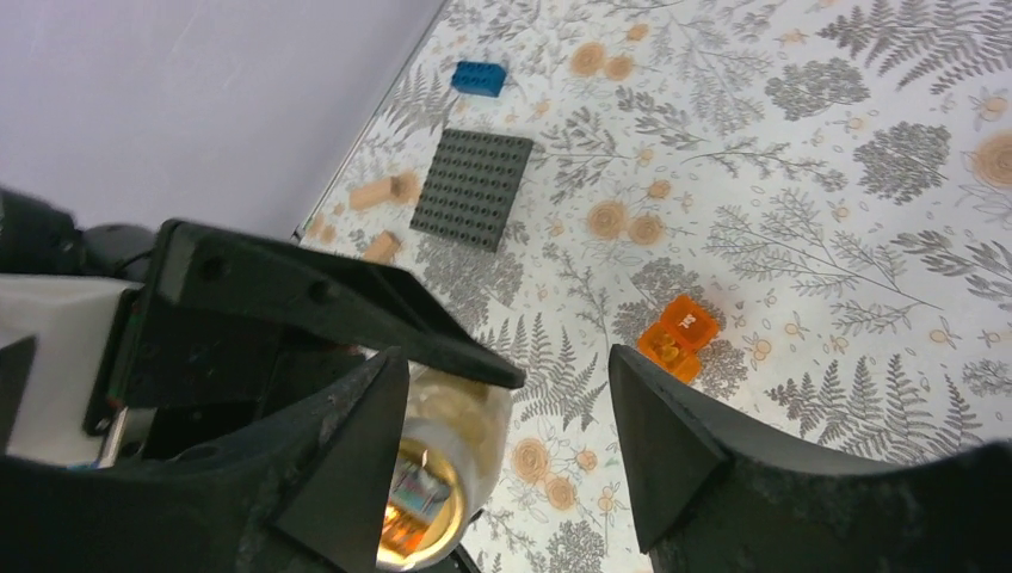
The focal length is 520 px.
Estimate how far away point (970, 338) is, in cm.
33.8
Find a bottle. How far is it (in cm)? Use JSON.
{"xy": [460, 460], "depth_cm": 14.5}
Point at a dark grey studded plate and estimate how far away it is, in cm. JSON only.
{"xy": [474, 188], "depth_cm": 57.7}
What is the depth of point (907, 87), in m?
0.385
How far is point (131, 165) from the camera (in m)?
0.626
